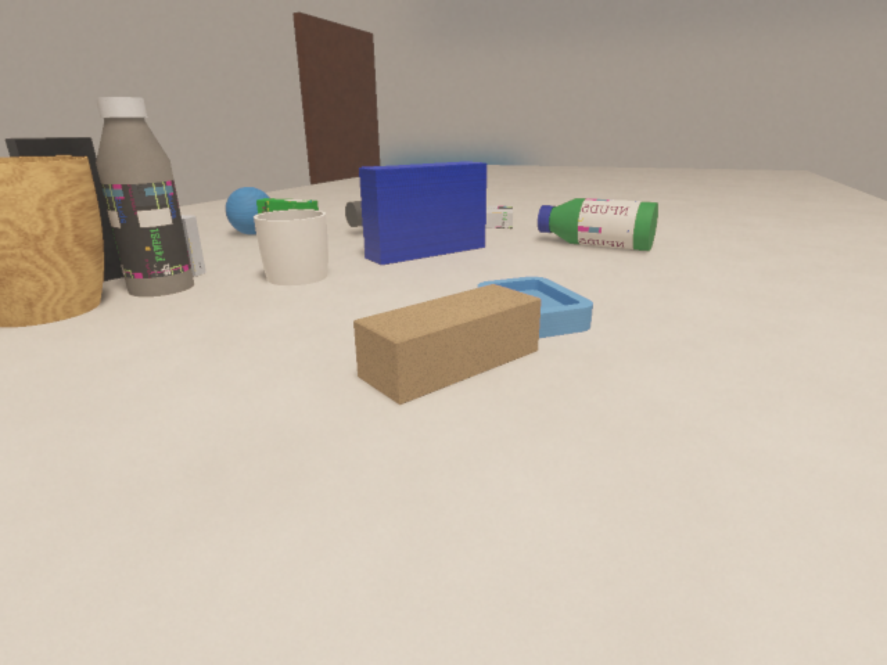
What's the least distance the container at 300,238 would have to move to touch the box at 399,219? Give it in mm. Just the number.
49
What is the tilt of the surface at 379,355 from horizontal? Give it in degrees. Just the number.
90
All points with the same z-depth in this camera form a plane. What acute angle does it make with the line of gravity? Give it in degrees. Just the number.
22
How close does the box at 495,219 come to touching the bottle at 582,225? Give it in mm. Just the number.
66
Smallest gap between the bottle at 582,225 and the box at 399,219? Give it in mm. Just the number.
61
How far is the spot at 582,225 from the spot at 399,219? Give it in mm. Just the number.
190
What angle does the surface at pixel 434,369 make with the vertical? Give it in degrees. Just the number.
0
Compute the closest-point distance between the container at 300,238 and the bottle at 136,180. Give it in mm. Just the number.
55
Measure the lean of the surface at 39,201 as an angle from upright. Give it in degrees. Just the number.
2
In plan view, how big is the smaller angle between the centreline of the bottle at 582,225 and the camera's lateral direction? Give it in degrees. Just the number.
29
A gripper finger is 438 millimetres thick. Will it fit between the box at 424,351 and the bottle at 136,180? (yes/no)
no
